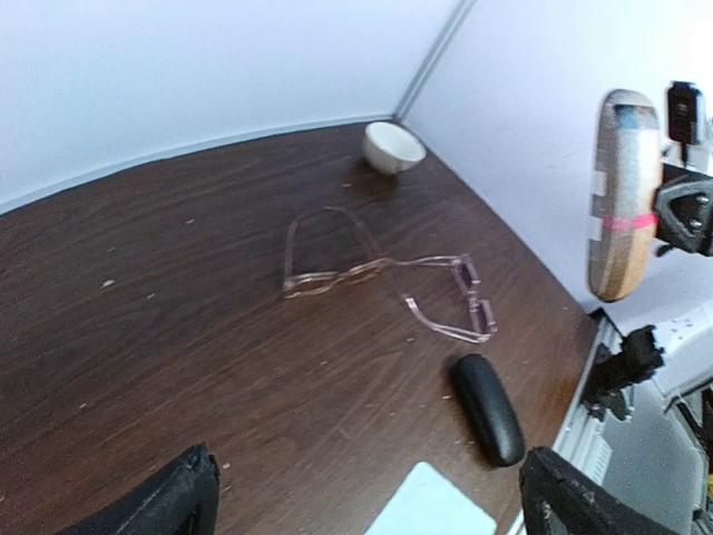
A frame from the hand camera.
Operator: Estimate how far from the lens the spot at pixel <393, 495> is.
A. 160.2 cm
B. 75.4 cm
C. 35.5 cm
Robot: C.
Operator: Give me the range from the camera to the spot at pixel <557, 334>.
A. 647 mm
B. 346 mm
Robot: A.
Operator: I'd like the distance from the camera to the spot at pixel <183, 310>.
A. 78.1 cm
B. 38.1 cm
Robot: B.
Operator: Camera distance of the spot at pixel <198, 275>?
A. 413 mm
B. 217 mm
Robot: A.
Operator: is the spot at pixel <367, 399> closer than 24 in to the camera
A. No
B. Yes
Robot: B.
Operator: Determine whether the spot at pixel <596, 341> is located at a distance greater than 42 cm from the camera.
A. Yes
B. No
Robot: A.
